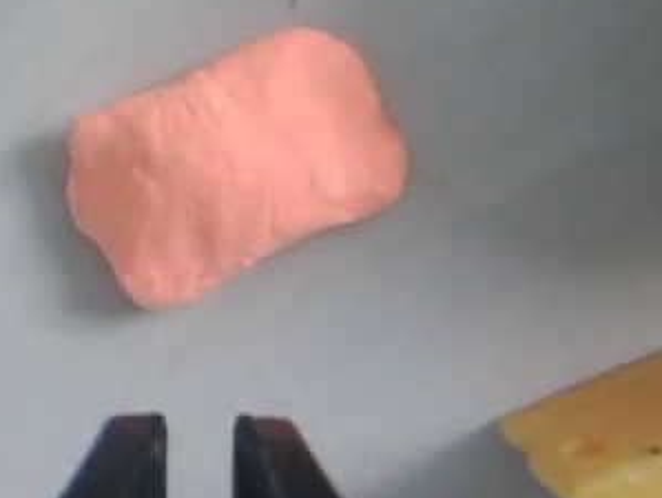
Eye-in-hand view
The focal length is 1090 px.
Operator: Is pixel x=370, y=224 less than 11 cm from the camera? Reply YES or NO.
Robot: NO
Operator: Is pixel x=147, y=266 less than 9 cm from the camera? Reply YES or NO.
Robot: NO
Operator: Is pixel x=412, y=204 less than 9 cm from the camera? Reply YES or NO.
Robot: NO
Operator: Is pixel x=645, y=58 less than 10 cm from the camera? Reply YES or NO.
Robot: NO
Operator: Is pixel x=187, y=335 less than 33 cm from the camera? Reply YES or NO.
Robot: YES
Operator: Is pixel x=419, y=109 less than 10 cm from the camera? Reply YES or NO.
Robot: NO
